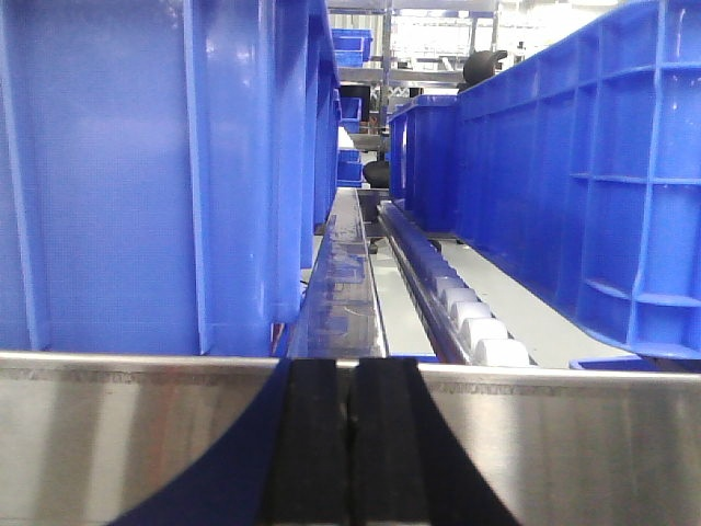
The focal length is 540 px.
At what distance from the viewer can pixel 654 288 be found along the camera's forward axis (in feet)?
0.820

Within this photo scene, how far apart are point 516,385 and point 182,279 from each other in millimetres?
139

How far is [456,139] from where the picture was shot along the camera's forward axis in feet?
2.125

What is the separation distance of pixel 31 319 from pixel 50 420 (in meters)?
0.042

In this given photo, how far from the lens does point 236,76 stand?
213 millimetres

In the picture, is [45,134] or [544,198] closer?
[45,134]

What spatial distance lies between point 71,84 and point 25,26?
1.02 inches

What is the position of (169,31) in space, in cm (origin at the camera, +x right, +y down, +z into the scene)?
(-6.4, -7.7, 20.3)

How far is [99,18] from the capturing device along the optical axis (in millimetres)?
204

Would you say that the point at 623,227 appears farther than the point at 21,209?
Yes

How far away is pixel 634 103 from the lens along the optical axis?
9.75 inches

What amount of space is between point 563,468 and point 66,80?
0.235 meters

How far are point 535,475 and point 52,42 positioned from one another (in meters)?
0.239

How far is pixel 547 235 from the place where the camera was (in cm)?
35.1

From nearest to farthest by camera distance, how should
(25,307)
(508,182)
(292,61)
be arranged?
(25,307) < (292,61) < (508,182)

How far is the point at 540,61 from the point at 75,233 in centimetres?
30.3

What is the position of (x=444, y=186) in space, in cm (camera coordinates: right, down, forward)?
(12.8, -6.5, 67.2)

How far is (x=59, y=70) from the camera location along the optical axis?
0.208 meters

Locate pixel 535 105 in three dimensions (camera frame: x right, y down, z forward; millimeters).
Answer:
(133, -91, 374)

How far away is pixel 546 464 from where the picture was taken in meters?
0.197

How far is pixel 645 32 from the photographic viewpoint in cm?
23.5

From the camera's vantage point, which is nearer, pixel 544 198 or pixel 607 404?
pixel 607 404

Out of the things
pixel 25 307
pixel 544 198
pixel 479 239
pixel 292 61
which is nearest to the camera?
pixel 25 307
